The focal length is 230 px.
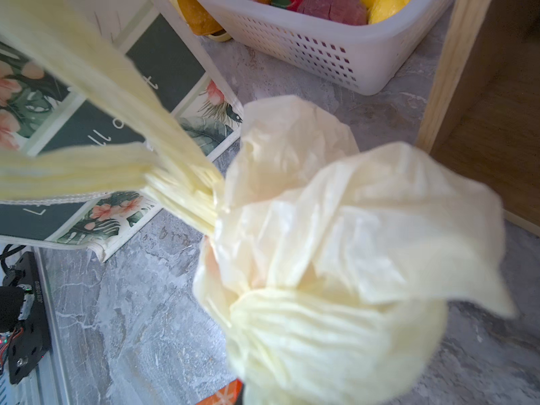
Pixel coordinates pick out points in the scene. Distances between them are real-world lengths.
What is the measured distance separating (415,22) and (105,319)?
0.438 metres

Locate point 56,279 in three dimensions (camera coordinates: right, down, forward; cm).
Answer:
(-35.1, 11.9, 38.2)

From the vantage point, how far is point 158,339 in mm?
266

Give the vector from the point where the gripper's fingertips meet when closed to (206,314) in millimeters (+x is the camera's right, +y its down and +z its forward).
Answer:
(-70, 66, 156)

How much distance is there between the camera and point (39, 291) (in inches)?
15.12

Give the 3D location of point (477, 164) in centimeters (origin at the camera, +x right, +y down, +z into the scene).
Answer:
(16.4, -2.8, 17.5)

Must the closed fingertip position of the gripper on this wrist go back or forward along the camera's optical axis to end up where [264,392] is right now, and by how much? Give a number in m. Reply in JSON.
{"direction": "back", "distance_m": 0.037}

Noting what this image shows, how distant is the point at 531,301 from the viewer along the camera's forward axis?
155mm

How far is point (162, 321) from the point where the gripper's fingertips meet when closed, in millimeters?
232

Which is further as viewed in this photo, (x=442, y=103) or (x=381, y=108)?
(x=381, y=108)

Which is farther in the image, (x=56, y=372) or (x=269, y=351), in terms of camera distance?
(x=56, y=372)

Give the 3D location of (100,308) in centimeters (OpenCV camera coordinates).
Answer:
(-23.4, 13.7, 32.0)

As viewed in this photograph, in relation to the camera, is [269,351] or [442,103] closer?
[269,351]

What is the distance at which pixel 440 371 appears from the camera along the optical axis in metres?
0.163

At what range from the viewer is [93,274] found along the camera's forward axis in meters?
0.348

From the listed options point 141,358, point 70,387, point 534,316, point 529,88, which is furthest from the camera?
point 70,387

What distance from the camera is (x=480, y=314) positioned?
0.536ft

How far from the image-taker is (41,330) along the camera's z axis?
1.122 ft

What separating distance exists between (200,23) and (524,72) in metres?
0.431

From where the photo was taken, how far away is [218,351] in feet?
0.766

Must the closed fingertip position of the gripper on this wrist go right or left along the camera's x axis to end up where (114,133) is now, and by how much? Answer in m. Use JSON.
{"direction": "left", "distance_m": 0.158}

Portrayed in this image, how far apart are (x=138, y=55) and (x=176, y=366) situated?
0.292 meters

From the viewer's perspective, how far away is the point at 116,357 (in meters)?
0.282

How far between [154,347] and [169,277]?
0.071m

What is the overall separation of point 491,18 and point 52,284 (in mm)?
569

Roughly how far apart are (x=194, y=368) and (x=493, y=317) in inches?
10.39

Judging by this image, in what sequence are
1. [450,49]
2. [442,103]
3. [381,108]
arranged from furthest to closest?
[381,108]
[442,103]
[450,49]
